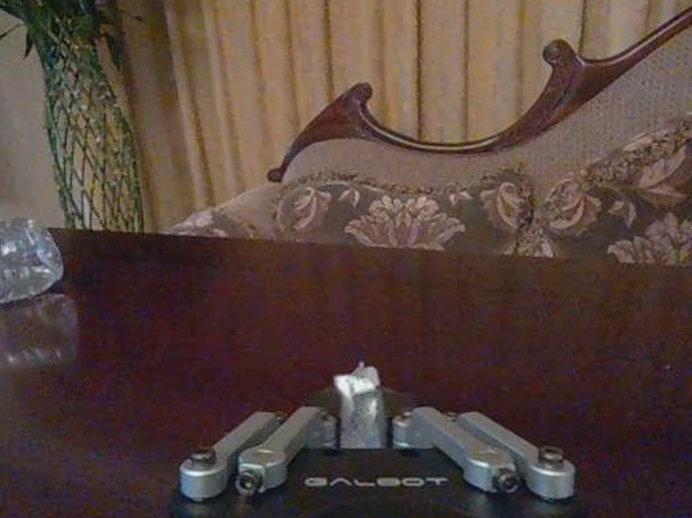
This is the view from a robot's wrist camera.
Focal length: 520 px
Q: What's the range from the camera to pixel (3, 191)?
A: 241.3 centimetres
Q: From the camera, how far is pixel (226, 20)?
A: 222.8 centimetres
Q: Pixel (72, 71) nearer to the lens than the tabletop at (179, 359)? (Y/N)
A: N
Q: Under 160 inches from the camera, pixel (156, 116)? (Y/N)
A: Y
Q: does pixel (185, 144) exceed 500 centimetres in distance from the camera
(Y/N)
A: N
